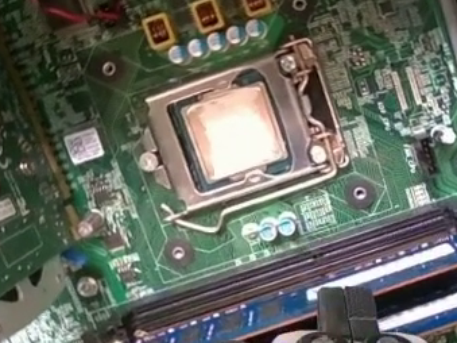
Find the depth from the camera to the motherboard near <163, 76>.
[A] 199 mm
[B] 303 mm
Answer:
[A]
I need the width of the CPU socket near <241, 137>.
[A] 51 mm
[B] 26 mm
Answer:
[A]
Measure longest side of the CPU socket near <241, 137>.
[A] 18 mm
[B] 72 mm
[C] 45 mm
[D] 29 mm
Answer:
[B]
